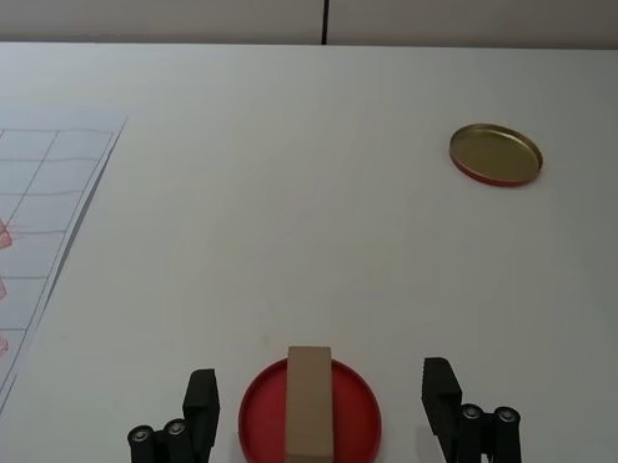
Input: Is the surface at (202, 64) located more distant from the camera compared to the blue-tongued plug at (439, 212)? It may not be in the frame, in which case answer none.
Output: none
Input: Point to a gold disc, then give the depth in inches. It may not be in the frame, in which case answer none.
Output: (496, 154), 14.3 in
